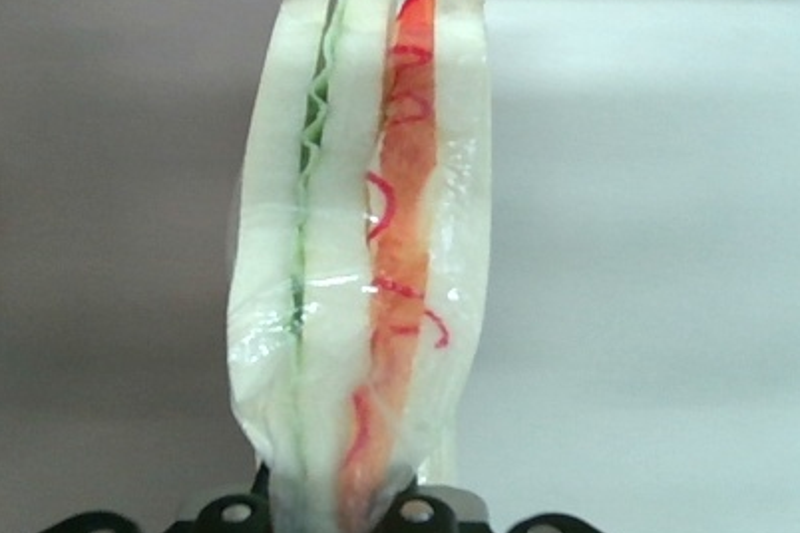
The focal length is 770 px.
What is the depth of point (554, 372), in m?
0.322
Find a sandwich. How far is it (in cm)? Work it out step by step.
Position in the image: (363, 253)
Edge pixels: (230, 307), (479, 333)
Apparent size = sqrt((479 - 230)^2 + (333 - 307)^2) = 250 px
Actual size: about 4.6 cm
Distance from the camera = focal length * actual size / apparent size = 770 * 4.6 / 250 = 14.2 cm
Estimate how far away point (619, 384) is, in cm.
32.5
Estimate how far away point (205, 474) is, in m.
0.328
